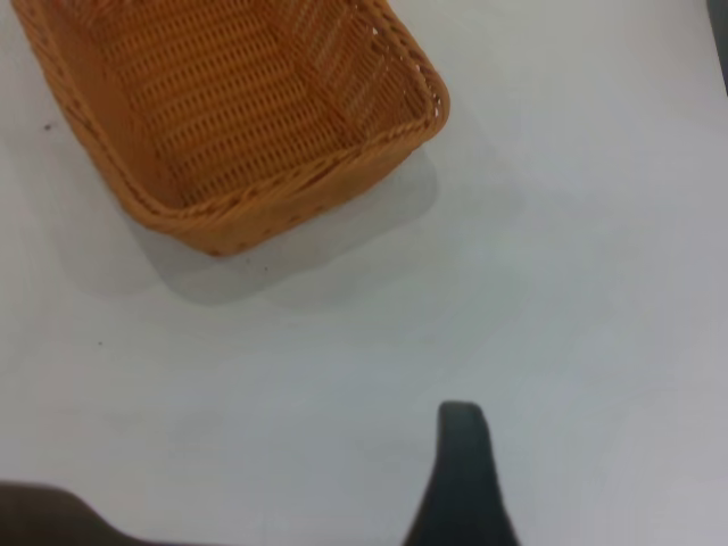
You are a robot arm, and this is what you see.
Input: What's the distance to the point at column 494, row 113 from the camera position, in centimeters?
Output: 52.4
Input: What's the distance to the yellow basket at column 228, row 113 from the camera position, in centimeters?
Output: 49.4
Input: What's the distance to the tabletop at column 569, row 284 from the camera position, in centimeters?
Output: 46.5
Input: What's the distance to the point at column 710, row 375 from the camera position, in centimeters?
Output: 44.3
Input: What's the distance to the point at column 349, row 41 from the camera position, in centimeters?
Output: 47.3
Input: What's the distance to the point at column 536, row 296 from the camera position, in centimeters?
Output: 45.9
